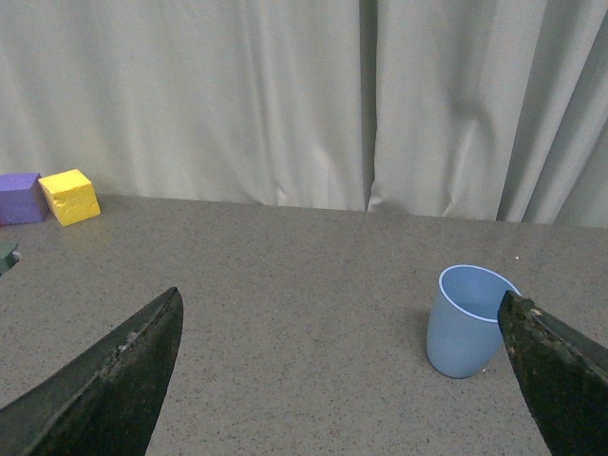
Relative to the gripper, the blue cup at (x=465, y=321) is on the right.
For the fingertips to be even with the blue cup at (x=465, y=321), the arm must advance 17 centimetres.
